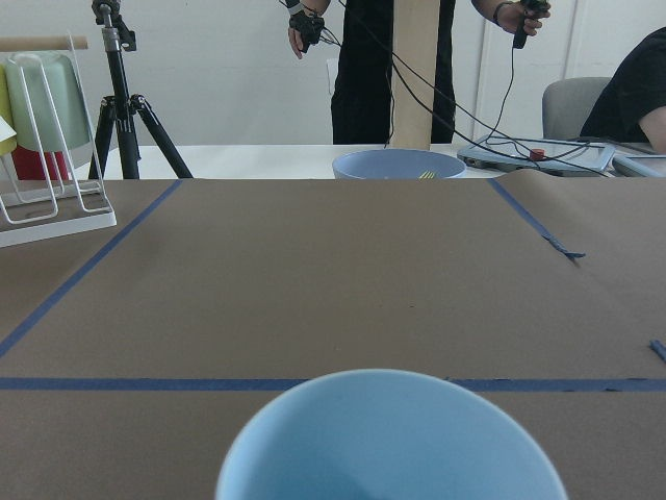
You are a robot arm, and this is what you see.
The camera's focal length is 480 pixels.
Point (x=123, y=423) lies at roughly 243 mm from the camera.
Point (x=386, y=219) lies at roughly 497 mm from the camera.
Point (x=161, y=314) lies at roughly 334 mm from the camera.
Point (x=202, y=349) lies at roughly 298 mm from the camera.
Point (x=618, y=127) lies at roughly 1271 mm from the camera.
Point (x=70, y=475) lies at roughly 214 mm from the camera.
